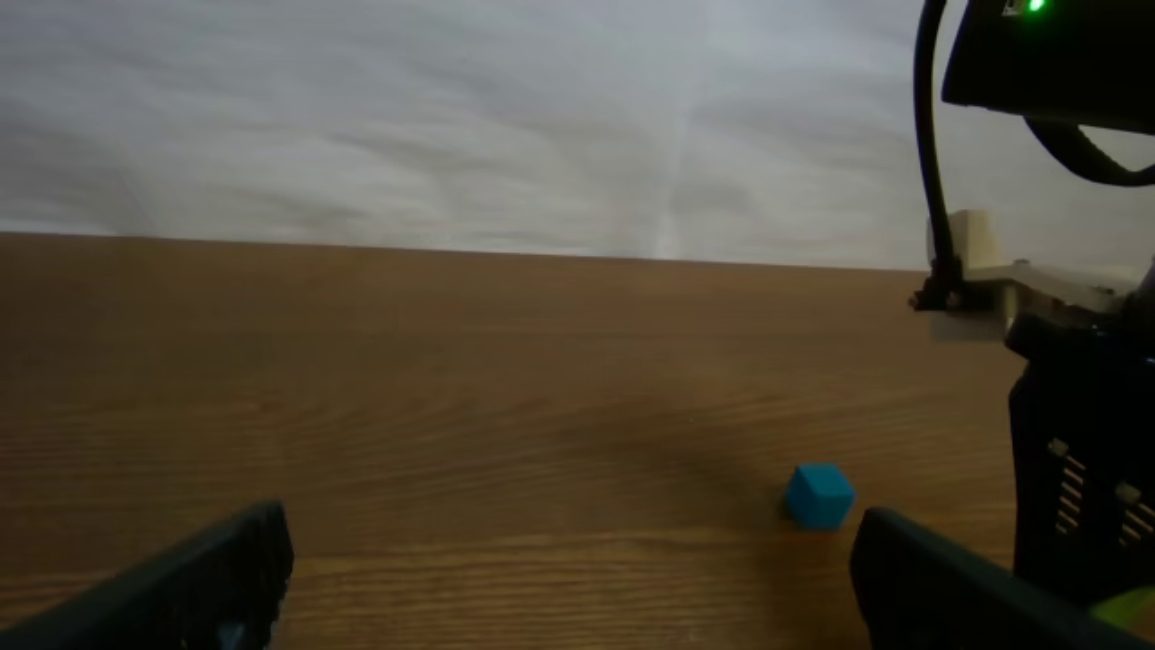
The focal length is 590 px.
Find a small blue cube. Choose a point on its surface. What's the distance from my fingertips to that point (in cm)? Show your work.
Where the fingertips would meet: pixel (566, 542), depth ≈ 9.6 cm
Small blue cube: pixel (820, 493), depth ≈ 33.7 cm
Ahead = object depth - fingertip depth = 33.7 - 9.6 = 24.1 cm
Right of the fingertips ≈ 14.8 cm
Down from the fingertips ≈ 6.1 cm
Total distance = √(ahead² + right² + down²) = √(24.1² + 14.8² + 6.1²) = 28.9 cm
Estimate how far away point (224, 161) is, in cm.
55.1
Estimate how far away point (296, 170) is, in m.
0.568
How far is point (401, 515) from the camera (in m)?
0.318
